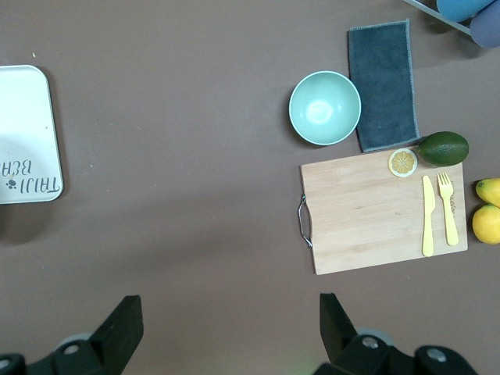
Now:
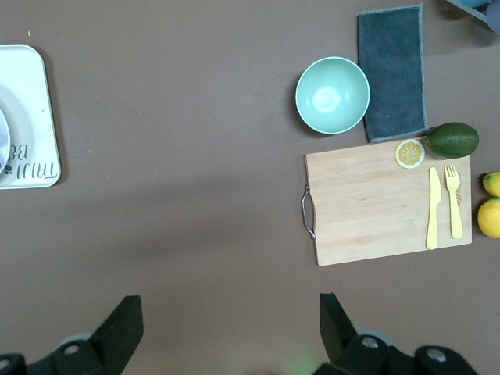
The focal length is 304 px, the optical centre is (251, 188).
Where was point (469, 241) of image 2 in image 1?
[465, 248]
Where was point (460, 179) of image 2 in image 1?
[453, 186]
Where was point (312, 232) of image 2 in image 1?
[309, 241]
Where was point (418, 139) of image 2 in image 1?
[410, 148]
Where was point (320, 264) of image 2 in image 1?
[318, 273]
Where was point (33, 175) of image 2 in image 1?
[37, 189]
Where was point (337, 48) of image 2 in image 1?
[329, 62]
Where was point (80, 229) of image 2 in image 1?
[82, 241]
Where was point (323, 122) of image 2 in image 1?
[316, 133]
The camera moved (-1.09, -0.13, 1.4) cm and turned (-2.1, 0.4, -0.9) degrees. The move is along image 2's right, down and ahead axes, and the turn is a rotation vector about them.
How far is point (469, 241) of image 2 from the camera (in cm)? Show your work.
Same point in image 1: (465, 248)
Lens distortion: small
With the camera's turn undone = (465, 248) rotated by (2.1, -0.4, 0.9) degrees = (460, 240)
Shift in x = 460 − 469 = -9 px, too small to triangulate
Depth ≈ 63.3 cm
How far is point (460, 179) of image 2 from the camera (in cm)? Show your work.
Same point in image 1: (453, 186)
Lens distortion: small
With the camera's turn undone = (453, 186) rotated by (2.1, -0.4, 0.9) degrees = (450, 178)
Shift in x = 450 − 460 = -10 px
Pixels from centre = 450 − 251 = 199 px
Depth = (focal length × move right − pixels from centre × move ahead) ÷ shift = (304 × (-1.09) − 199 × 1.4) ÷ (-10) = (-331.36 − 278.6) ÷ (-10) = -609.96 ÷ (-10) = 61.0 cm
